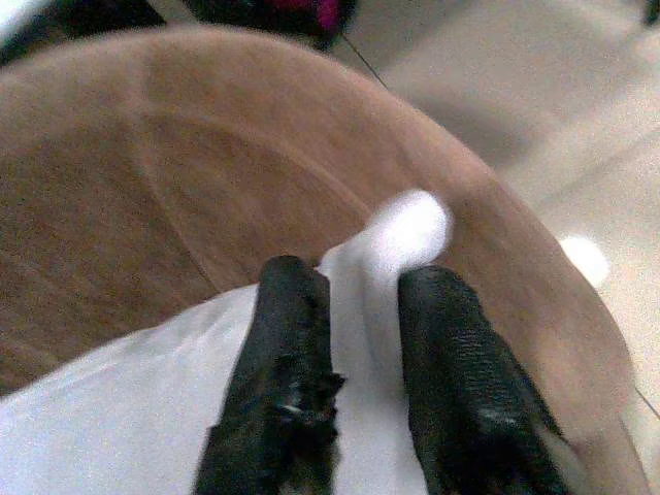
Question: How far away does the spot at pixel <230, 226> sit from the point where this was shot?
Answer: Estimated at 300 millimetres.

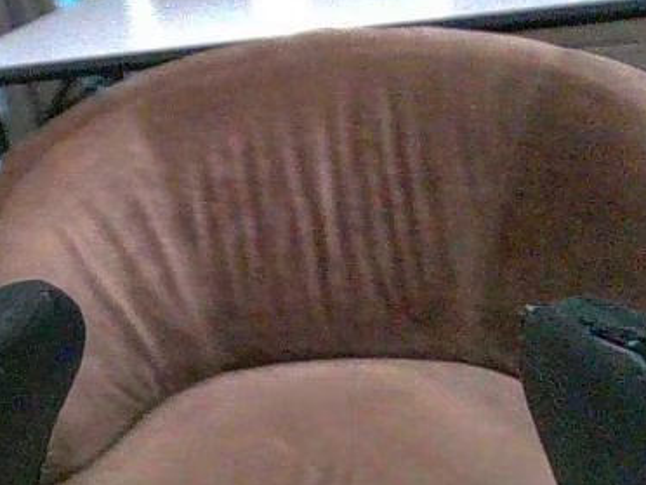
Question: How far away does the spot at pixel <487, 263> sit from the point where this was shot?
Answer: Estimated at 812 millimetres.

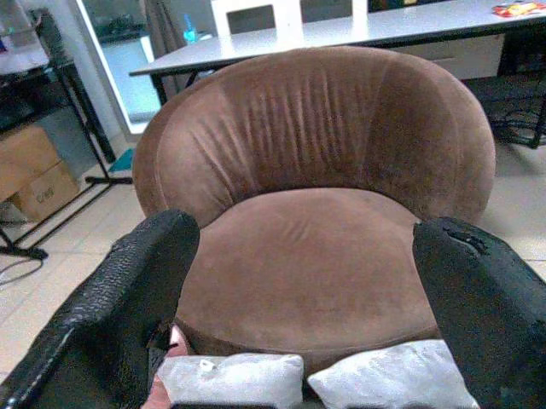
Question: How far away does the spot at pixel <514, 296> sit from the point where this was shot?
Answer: Estimated at 63 millimetres.

